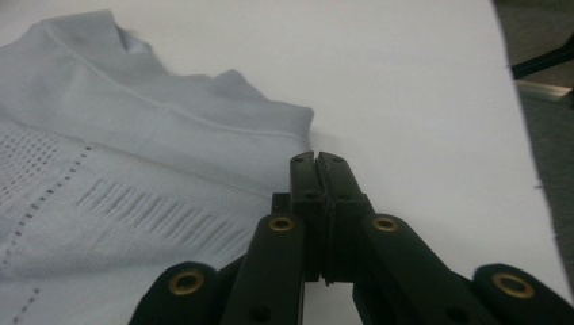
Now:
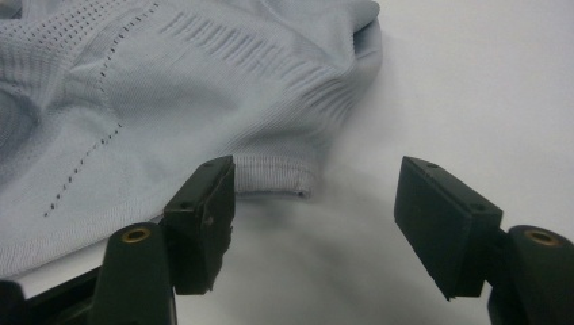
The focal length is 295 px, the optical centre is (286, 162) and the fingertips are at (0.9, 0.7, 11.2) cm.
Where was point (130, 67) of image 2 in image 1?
[42, 253]
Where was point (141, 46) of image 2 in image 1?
[53, 226]
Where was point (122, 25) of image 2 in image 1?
[30, 202]
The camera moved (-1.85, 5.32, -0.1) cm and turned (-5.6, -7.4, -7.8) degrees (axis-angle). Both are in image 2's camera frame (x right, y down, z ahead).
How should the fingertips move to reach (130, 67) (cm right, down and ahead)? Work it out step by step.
In image 1: (42, 253)
Lens distortion: small
Without the rotation = (42, 253) rotated by (5.6, 7.4, 7.8) degrees = (97, 188)
Shift in y = 188 - 67 = 121 px
Pixels from centre = 188 - 162 = 26 px
Depth = (focal length · move down - pixels from centre · move ahead) / shift = (295 · 5.32 - 26 · (-0.1)) / 121 = (1569.4 - (-2.6)) / 121 = 1572 / 121 = 13.0 cm
Right of the camera = (x - centre x) · depth / focal length = (130 - 286) · 13.0 / 295 = -6.9 cm
Down from the camera = (y - centre y) · depth / focal length = (67 - 162) · 13.0 / 295 = -4.2 cm
Offset = (right, down, depth) - fingertips = (-6.9, -4.2, 13.0) - (0.9, 0.7, 11.2) = (-7.8, -4.9, 1.8) cm
Between the fingers? no
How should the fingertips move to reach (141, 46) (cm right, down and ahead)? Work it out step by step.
In image 1: (53, 226)
Lens distortion: small
Without the rotation = (53, 226) rotated by (5.6, 7.4, 7.8) degrees = (108, 166)
Shift in y = 166 - 46 = 120 px
Pixels from centre = 166 - 162 = 4 px
Depth = (focal length · move down - pixels from centre · move ahead) / shift = (295 · 5.32 - 4 · (-0.1)) / 120 = (1569.4 - (-0.4)) / 120 = 1569.8 / 120 = 13.1 cm
Right of the camera = (x - centre x) · depth / focal length = (141 - 286) · 13.1 / 295 = -6.4 cm
Down from the camera = (y - centre y) · depth / focal length = (46 - 162) · 13.1 / 295 = -5.2 cm
Offset = (right, down, depth) - fingertips = (-6.4, -5.2, 13.1) - (0.9, 0.7, 11.2) = (-7.3, -5.9, 1.9) cm
Between the fingers? no
